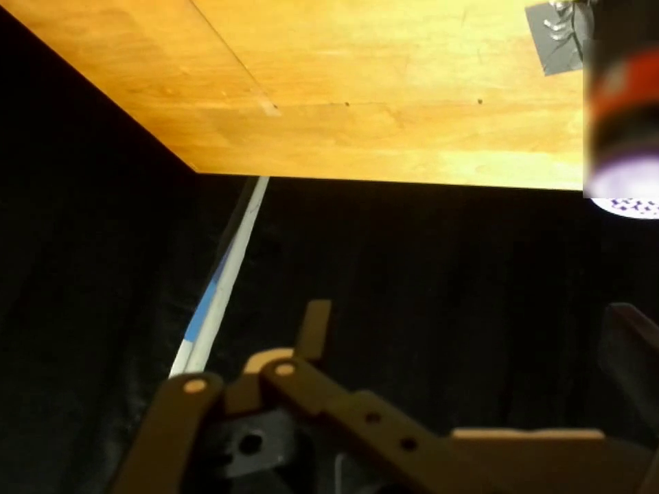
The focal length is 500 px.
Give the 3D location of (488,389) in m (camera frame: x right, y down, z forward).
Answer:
(0.228, 0.205, 0.706)

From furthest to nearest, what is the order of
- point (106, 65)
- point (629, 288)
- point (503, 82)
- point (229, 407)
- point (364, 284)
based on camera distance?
point (364, 284), point (629, 288), point (106, 65), point (503, 82), point (229, 407)

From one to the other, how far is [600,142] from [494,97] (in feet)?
0.588

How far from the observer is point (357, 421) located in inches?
3.52

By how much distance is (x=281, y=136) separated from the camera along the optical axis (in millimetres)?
608

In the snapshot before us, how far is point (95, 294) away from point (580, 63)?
0.708 meters

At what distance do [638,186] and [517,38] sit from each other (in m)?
0.164

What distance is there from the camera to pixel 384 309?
81.7cm

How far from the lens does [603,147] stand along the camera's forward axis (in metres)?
0.271

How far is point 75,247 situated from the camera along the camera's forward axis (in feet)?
2.448

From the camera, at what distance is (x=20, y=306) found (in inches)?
27.09

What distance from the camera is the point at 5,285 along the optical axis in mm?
668

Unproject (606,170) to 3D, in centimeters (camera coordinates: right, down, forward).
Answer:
(15.2, -4.2, 26.5)

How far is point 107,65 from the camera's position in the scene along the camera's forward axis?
570 mm

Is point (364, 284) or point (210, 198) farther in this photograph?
point (210, 198)

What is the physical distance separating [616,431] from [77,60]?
2.566ft

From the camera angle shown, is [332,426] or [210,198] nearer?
[332,426]

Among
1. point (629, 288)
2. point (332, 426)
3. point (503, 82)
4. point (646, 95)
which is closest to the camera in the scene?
point (332, 426)

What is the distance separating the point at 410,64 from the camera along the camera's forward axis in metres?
0.430

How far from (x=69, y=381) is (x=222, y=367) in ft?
0.769

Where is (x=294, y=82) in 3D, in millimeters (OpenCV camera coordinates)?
(-34, -162, 503)

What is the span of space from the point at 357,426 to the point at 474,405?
67.9cm

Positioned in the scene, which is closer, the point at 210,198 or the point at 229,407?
the point at 229,407
